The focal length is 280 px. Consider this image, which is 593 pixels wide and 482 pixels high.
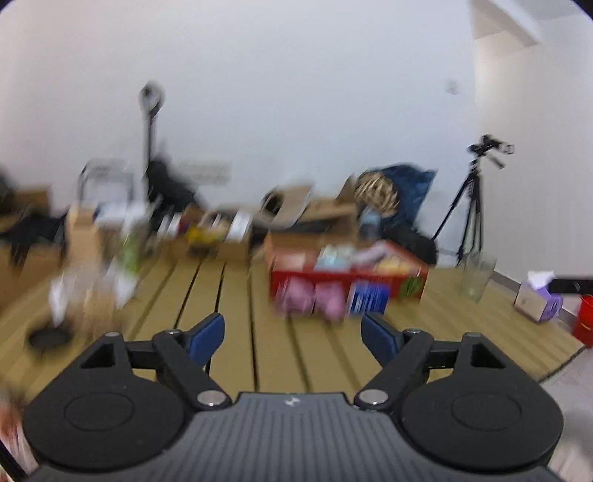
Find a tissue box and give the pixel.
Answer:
(537,300)

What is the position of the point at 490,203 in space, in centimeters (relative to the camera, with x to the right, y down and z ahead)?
(183.0, -42.9, 207.2)

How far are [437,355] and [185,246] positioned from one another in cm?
61.2

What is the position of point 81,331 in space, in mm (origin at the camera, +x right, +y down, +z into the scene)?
(-282, 109, 276)

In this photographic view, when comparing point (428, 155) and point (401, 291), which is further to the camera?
point (428, 155)

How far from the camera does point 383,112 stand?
1203 mm

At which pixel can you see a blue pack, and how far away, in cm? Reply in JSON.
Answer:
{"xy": [367, 300], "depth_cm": 47.2}

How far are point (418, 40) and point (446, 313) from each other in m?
1.481

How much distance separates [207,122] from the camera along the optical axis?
108.4cm

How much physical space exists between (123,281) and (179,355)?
494 mm

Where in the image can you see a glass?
(476, 276)

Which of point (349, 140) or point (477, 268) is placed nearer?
point (477, 268)

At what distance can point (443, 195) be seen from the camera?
1.389m

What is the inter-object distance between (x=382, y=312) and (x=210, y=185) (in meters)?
0.955

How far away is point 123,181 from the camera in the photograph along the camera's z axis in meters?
1.073

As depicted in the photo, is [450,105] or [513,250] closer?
[450,105]

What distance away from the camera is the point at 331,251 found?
0.687 m

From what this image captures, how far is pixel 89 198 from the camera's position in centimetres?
105.2

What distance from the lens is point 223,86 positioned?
1.043m

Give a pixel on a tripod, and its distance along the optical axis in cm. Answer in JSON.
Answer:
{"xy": [473, 208], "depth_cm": 114.0}

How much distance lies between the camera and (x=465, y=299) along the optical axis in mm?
570
